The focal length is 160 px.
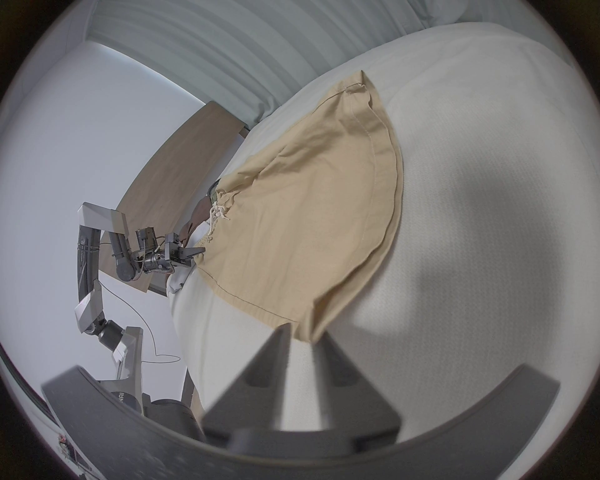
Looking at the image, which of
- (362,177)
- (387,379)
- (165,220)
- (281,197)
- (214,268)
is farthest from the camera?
(165,220)

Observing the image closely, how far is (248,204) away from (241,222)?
0.038 m

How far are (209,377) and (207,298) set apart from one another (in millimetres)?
141

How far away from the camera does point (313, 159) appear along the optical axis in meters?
0.196

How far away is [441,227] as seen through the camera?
7.9 centimetres

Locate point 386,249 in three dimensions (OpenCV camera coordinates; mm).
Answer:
(57, 5, 98)

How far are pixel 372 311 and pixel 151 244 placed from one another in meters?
0.516

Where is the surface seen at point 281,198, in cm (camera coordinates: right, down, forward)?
(-2.4, -5.9, 21.7)

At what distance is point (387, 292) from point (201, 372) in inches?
11.37

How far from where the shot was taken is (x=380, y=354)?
7.6cm

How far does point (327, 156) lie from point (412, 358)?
20.3 centimetres

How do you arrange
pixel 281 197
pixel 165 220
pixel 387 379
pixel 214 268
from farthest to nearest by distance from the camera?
pixel 165 220 → pixel 214 268 → pixel 281 197 → pixel 387 379

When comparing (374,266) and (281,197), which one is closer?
(374,266)

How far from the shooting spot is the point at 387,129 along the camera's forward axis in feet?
0.366

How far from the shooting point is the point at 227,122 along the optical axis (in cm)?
111.9

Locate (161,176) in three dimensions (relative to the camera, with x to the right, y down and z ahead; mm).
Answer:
(-894, -421, 814)

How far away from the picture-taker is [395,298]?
0.277 ft

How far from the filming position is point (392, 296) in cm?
8.6

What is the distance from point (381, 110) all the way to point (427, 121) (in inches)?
2.16

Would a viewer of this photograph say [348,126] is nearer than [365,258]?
No

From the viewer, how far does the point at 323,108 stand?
0.139 meters

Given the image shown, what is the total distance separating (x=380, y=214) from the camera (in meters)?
0.110

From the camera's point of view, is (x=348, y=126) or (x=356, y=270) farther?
(x=348, y=126)
